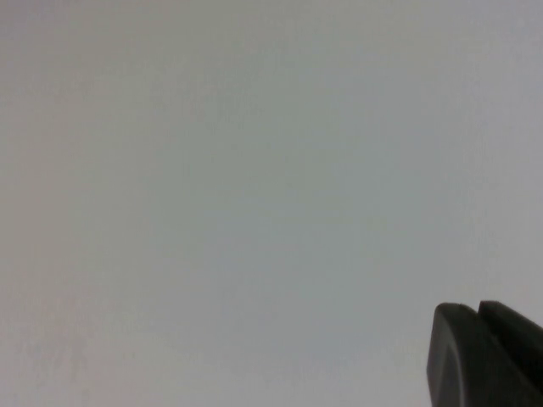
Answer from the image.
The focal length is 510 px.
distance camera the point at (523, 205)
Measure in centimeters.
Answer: About 57.1 centimeters
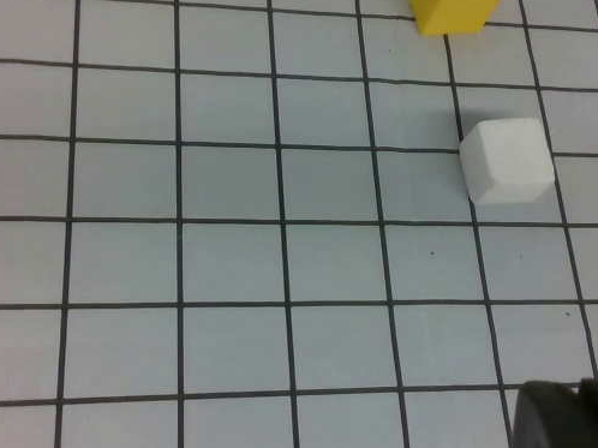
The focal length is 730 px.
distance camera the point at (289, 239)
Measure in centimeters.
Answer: About 35.7 centimeters
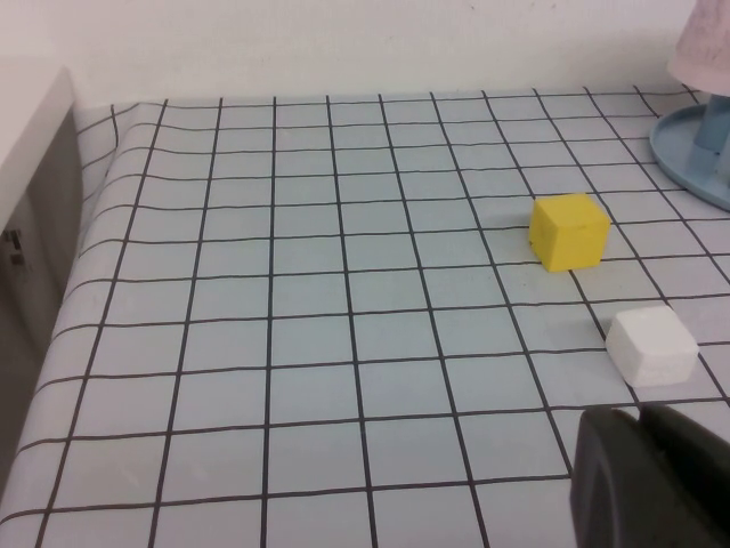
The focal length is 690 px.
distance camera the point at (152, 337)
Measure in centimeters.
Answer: About 42.0 centimeters
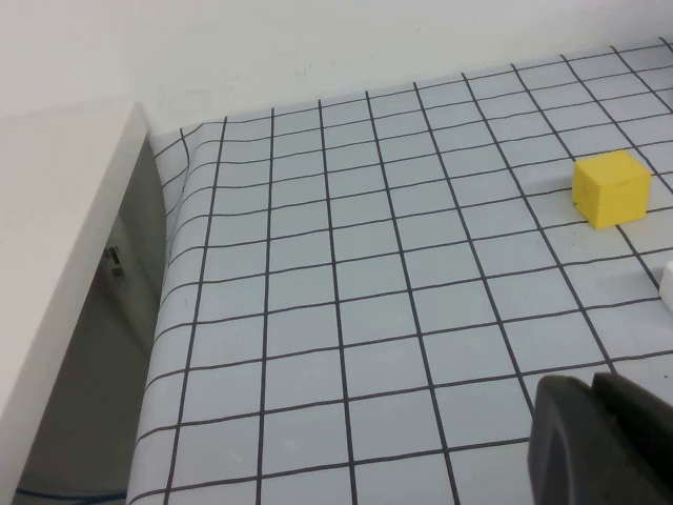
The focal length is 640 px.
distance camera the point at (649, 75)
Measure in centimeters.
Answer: About 62.3 centimeters
